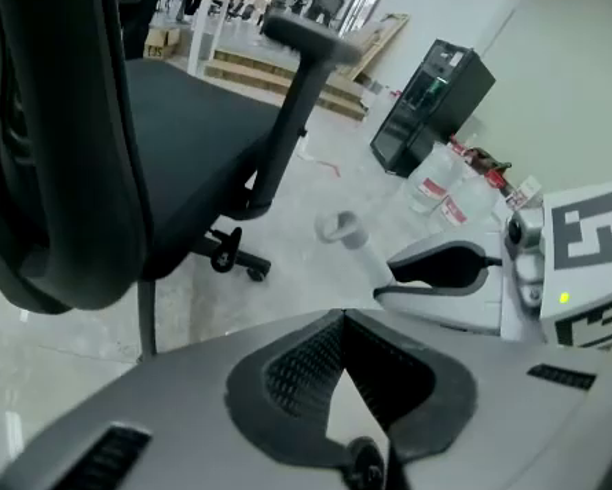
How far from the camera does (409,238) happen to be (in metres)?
1.191

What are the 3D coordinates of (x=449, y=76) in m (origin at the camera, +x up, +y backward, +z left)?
(1.245, -0.997, -1.039)

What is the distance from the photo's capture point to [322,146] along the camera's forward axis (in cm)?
152.3

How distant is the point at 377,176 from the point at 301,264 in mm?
1127

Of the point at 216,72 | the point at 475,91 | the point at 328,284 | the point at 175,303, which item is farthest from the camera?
the point at 216,72

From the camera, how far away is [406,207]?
142.5 centimetres

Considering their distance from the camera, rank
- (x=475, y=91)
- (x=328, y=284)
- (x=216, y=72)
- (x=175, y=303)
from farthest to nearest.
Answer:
(x=216, y=72) → (x=475, y=91) → (x=328, y=284) → (x=175, y=303)

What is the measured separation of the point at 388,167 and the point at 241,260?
62.08 inches

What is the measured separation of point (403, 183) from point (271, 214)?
133.3cm

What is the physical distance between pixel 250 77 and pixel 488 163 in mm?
2518

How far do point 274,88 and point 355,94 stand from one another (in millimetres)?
1279

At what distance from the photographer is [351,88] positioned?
245.9 centimetres

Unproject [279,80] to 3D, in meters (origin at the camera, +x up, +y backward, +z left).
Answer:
(1.842, -1.932, 0.367)

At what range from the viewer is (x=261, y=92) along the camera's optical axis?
5.917ft

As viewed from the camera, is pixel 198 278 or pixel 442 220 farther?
pixel 442 220

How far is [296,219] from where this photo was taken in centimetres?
97.4

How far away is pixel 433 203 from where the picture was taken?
4.290 ft

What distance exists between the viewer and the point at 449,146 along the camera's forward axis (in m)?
1.101

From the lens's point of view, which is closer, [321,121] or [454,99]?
[454,99]

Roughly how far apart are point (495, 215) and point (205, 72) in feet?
9.888

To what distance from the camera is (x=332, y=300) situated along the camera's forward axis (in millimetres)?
790

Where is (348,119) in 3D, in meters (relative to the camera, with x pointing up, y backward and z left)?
(1.606, -2.298, -0.510)
